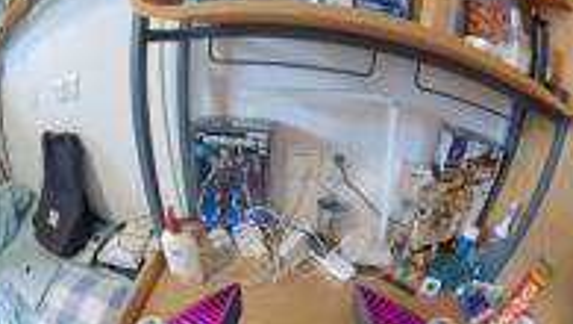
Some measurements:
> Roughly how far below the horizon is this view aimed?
27°
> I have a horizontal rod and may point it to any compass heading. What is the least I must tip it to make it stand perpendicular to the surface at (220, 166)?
0°
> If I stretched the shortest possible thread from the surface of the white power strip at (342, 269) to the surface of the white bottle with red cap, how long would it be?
25.8 cm
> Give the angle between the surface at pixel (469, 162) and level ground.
89°
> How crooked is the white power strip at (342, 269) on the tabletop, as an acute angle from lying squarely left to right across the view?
46°
